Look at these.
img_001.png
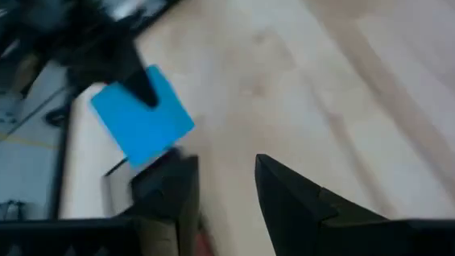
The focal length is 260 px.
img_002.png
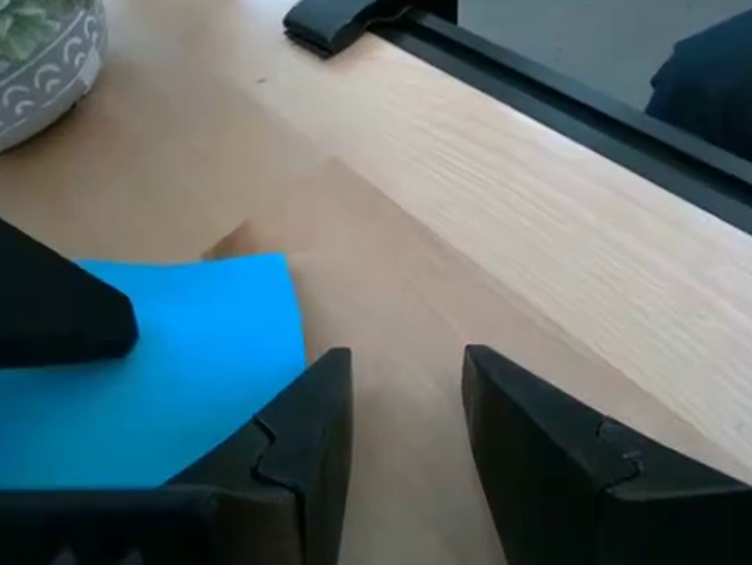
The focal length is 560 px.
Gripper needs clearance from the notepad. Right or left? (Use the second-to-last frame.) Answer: right
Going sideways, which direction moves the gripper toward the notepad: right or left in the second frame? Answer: left
